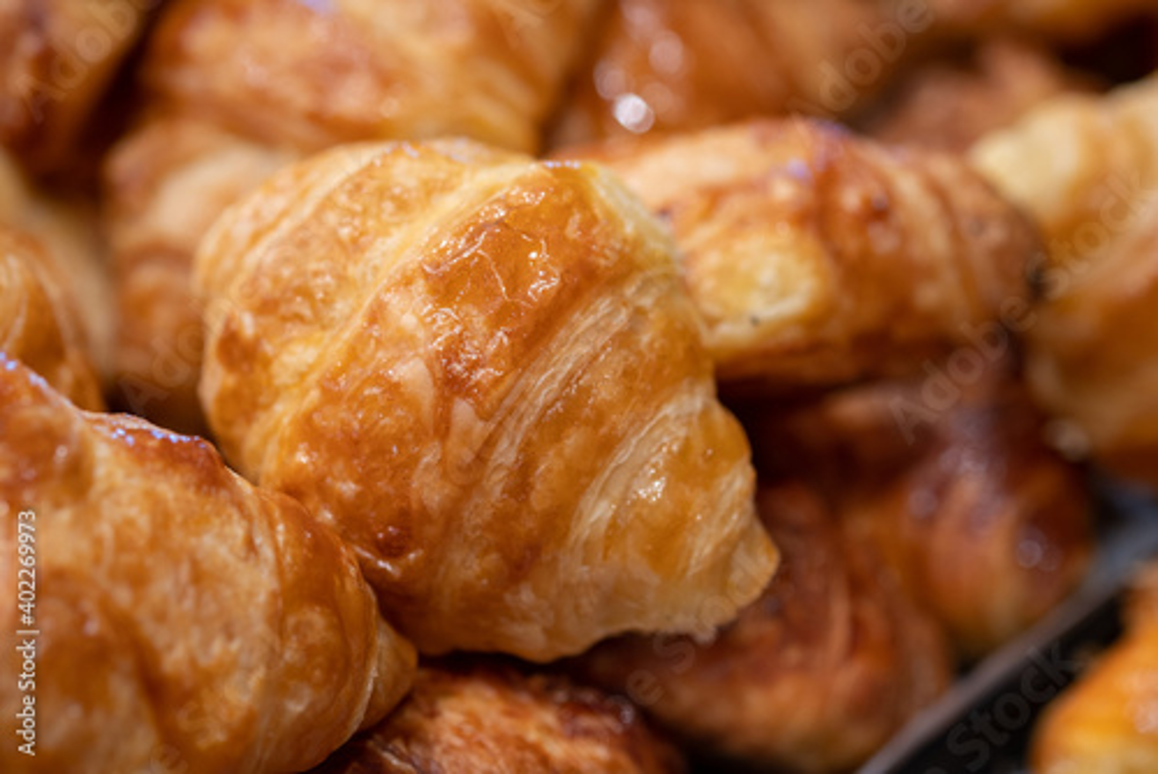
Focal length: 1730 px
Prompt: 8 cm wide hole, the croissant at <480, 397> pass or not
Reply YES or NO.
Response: YES.

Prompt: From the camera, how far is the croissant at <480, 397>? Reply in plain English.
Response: Roughly 23.3 cm from the viewpoint.

